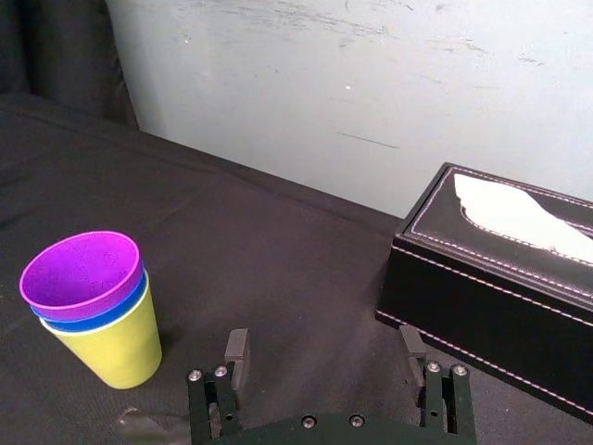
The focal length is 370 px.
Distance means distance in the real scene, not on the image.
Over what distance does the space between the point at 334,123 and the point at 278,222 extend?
1.200ft

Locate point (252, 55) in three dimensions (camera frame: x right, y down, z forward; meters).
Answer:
(-0.096, -0.348, 0.730)

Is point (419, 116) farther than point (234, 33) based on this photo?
No

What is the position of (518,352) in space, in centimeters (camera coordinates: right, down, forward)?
(15.0, 8.5, 24.8)

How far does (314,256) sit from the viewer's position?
1.233ft

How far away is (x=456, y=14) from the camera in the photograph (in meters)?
0.503

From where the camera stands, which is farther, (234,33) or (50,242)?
(234,33)

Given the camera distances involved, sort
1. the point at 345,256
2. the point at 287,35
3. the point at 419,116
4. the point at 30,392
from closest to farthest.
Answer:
the point at 30,392
the point at 345,256
the point at 419,116
the point at 287,35

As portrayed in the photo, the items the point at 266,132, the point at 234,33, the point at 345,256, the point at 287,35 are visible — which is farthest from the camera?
the point at 266,132

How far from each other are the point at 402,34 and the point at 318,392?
0.530 metres

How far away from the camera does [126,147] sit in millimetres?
553

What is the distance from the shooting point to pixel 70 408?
0.252 metres

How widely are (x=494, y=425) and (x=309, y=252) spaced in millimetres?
211

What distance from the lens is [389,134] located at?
0.658 metres

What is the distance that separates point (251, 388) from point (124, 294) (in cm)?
11.7

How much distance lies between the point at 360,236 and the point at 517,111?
0.331 meters

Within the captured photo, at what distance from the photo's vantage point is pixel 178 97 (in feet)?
3.018

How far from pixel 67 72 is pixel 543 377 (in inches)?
37.74

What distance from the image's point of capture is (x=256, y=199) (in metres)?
0.452

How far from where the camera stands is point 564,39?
0.454m

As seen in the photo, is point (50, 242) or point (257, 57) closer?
point (50, 242)

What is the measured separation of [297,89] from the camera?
0.716 m

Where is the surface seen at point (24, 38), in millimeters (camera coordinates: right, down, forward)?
(-537, -370, 706)
